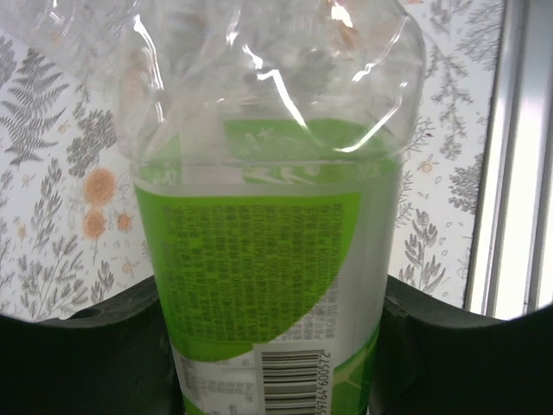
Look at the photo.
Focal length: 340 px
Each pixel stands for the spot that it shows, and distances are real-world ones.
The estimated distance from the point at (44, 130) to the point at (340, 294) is 46.0 cm.
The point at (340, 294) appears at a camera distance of 6.2 cm.
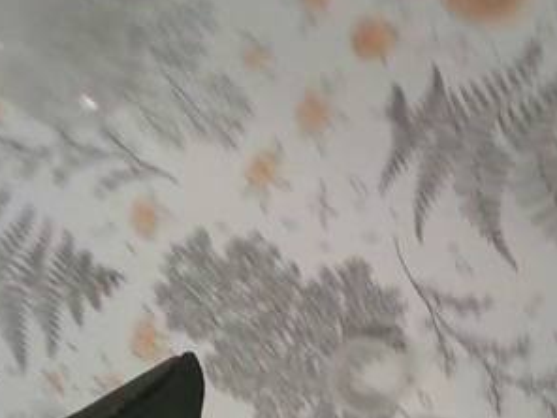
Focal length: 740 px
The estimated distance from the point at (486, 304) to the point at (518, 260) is 2.3 cm.
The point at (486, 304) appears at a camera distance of 30.3 cm.
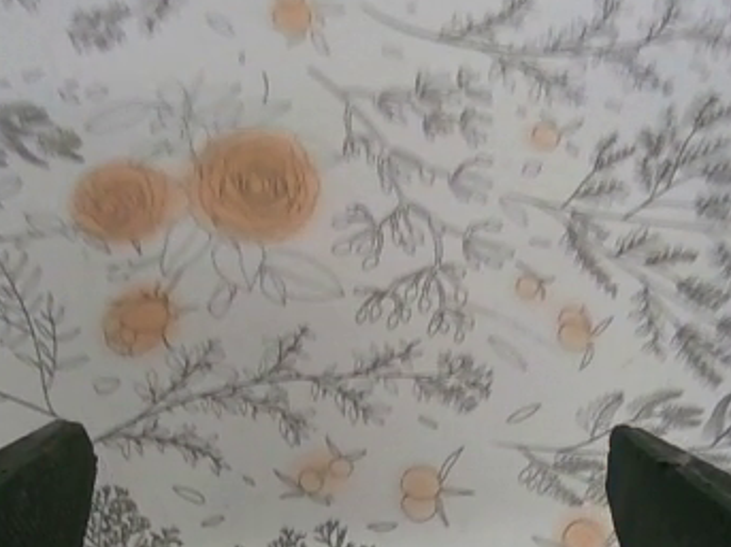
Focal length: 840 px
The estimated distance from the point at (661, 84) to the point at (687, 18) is 3.2 cm.
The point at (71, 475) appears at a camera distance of 13.6 cm.
